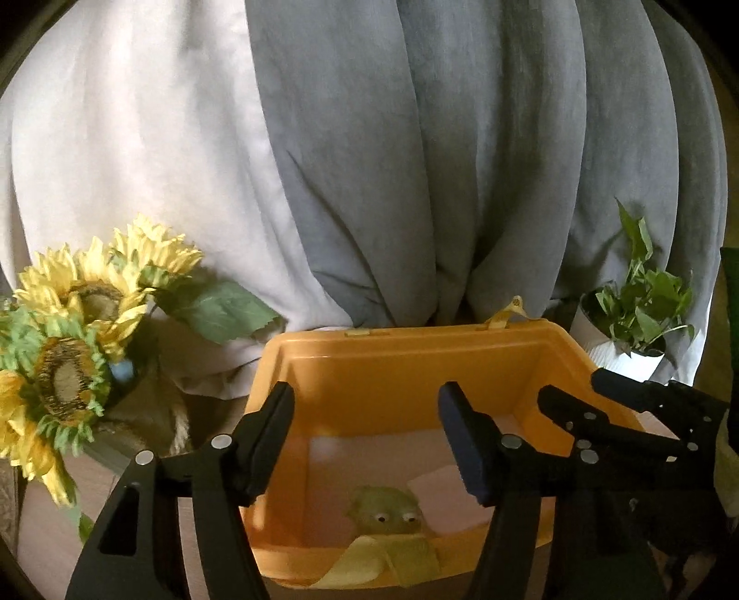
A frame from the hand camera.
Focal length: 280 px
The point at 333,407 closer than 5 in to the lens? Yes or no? No.
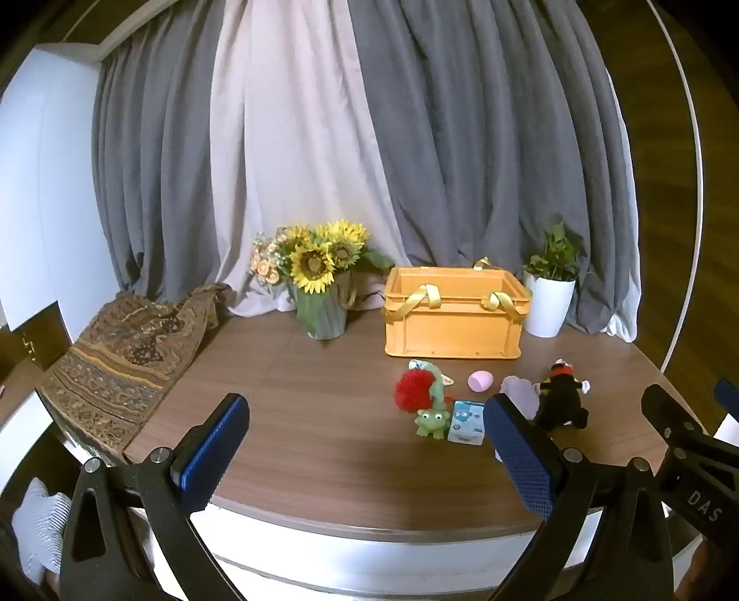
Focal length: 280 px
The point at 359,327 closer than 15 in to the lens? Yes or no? No.
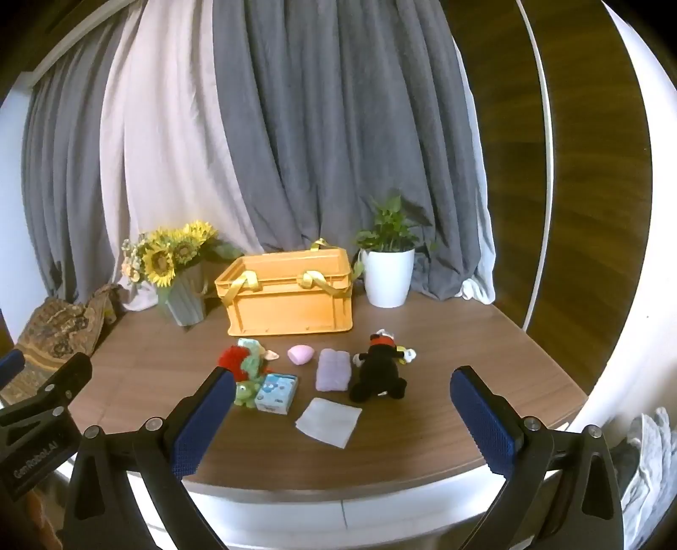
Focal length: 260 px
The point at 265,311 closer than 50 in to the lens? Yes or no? Yes.
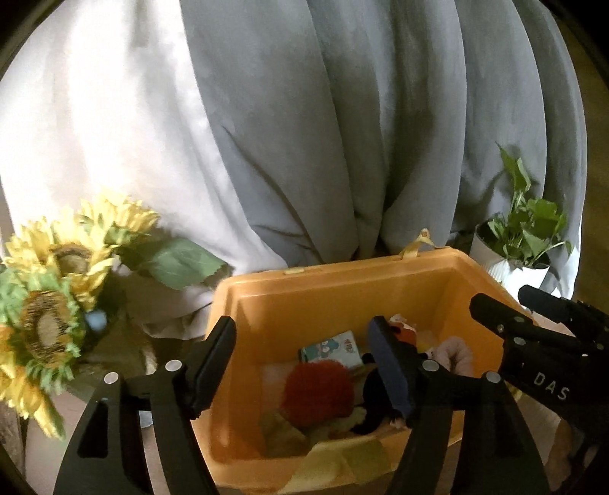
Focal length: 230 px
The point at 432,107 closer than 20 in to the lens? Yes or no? Yes.
